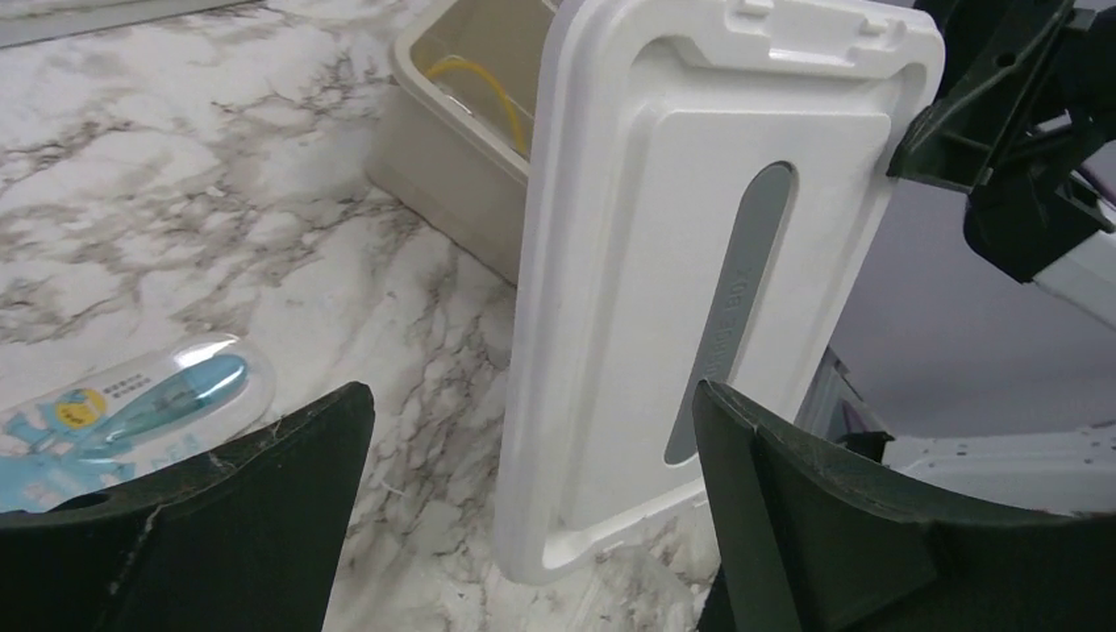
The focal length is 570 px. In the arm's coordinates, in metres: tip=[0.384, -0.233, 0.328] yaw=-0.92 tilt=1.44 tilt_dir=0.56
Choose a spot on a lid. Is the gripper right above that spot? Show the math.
Lid: at (727, 112)
Spot straight below the gripper: (289, 554)
Gap right in the picture ≈ 0.053 m
Gap up in the picture ≈ 0.106 m
Picture right, in the arm's axes = (cos(yaw), sin(yaw)) = (cos(-0.92), sin(-0.92)) = (0.606, -0.796)
Picture up, in the arm's axes = (-sin(yaw), cos(yaw)) = (0.796, 0.606)
Move = gap right · picture right + gap up · picture up = 0.053 · (0.606, -0.796) + 0.106 · (0.796, 0.606) = (0.116, 0.022) m
New position = tip + move = (0.384, -0.233) + (0.116, 0.022) = (0.500, -0.211) m
Distance to move = √(0.116² + 0.022²) = 0.118 m
Lined up (within 0.02 m)? 0.118 ≥ 0.02, so no
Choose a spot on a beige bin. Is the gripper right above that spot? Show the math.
Beige bin: at (448, 163)
Spot straight below the gripper: (289, 554)
Gap right in the picture ≈ 0.034 m
Gap up in the picture ≈ 0.278 m
Picture right, in the arm's axes = (cos(yaw), sin(yaw)) = (cos(-0.92), sin(-0.92)) = (0.606, -0.796)
Picture up, in the arm's axes = (-sin(yaw), cos(yaw)) = (0.796, 0.606)
Move = gap right · picture right + gap up · picture up = 0.034 · (0.606, -0.796) + 0.278 · (0.796, 0.606) = (0.242, 0.141) m
New position = tip + move = (0.384, -0.233) + (0.242, 0.141) = (0.626, -0.092) m
Distance to move = √(0.242² + 0.141²) = 0.280 m
Lined up (within 0.02 m)? 0.280 ≥ 0.02, so no
